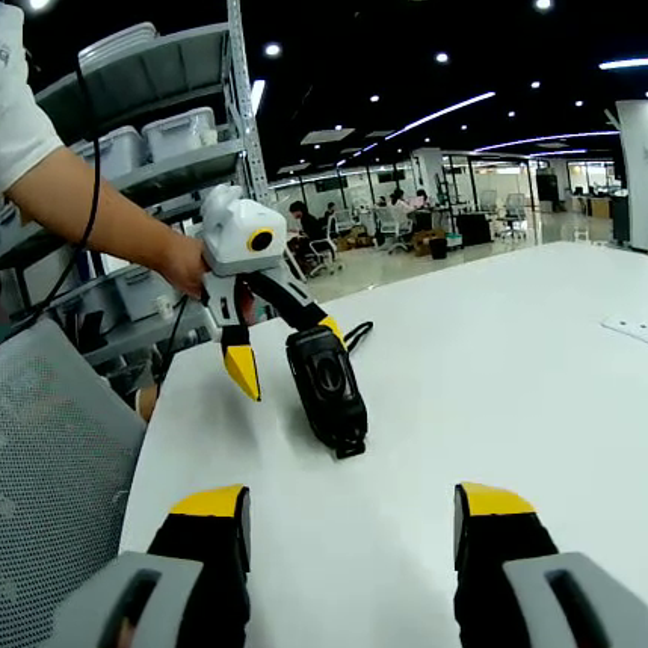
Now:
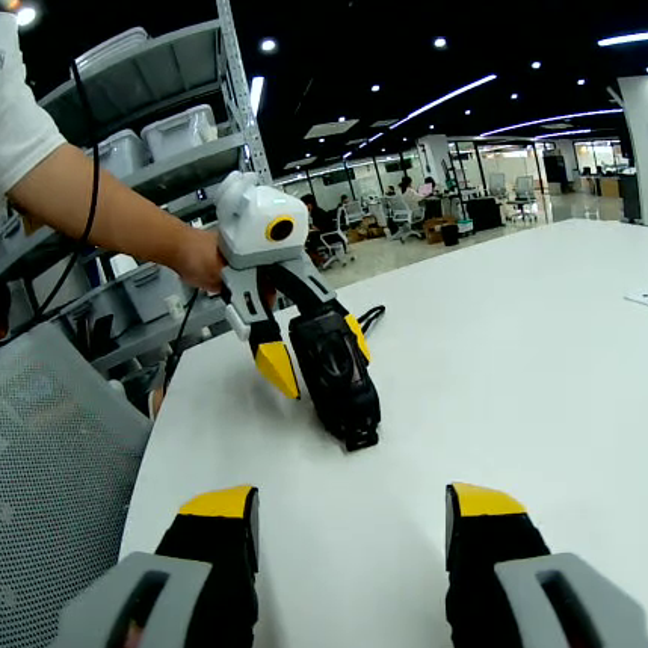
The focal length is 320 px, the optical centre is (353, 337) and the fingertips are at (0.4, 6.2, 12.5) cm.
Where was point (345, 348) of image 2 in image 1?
[338, 365]
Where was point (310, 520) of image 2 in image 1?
[301, 520]
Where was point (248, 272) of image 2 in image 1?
[229, 279]
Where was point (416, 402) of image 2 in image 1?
[401, 415]
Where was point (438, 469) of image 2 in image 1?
[421, 477]
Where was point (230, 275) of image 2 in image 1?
[210, 280]
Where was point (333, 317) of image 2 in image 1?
[328, 337]
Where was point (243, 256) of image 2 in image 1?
[225, 263]
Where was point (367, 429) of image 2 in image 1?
[355, 439]
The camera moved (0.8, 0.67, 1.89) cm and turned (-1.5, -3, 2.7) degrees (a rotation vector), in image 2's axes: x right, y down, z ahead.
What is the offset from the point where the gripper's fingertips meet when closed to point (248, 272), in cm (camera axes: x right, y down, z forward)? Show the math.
Match in image 1: (229, 279)
Lens distortion: small
Corrected for the turn = (229, 279) rotated by (1.5, 3, -2.7) degrees = (245, 277)
Disparity in y = 277 - 272 = 5 px, too small to triangulate
Estimated depth ~ 28.3 cm
Right of the camera ~ -9.8 cm
Down from the camera ~ -6.0 cm
Offset = (right, down, depth) - fingertips = (-9.8, -6.0, 28.3) - (0.4, 6.2, 12.5) = (-10.2, -12.2, 15.8) cm
Would closing now pinch that exact spot? no
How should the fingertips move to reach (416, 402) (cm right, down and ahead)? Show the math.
Match in image 1: (401, 415)
Lens distortion: small
Corrected for the turn = (401, 415) rotated by (1.5, 3, -2.7) degrees = (421, 404)
Disparity in x = 421 - 416 = 5 px, too small to triangulate
Estimated depth ~ 24.9 cm
Right of the camera ~ 5.0 cm
Down from the camera ~ 5.2 cm
Offset = (right, down, depth) - fingertips = (5.0, 5.2, 24.9) - (0.4, 6.2, 12.5) = (4.6, -1.0, 12.4) cm
Would closing now pinch that exact spot? no
